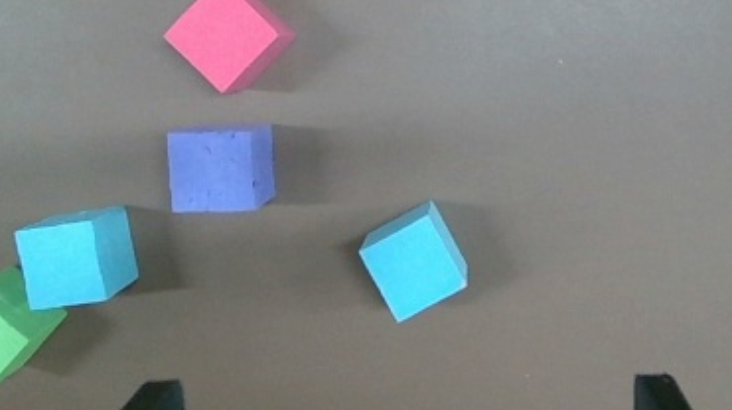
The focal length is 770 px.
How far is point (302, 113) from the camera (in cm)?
60.8
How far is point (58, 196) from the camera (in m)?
0.613
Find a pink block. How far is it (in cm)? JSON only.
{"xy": [227, 32], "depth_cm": 54.4}
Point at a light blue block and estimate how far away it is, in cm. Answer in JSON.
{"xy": [411, 255], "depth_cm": 55.9}
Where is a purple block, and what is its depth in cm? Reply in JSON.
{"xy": [218, 166], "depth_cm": 55.1}
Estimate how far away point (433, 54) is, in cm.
60.4
